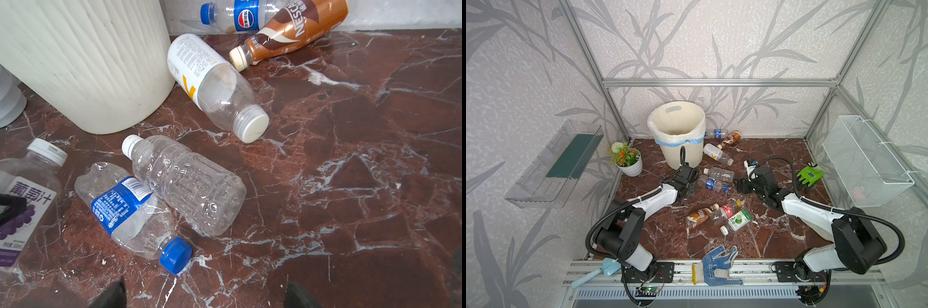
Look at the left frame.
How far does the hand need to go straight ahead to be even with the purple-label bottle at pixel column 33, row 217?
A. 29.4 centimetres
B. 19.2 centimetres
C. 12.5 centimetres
C
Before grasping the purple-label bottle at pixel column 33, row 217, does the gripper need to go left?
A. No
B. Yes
B
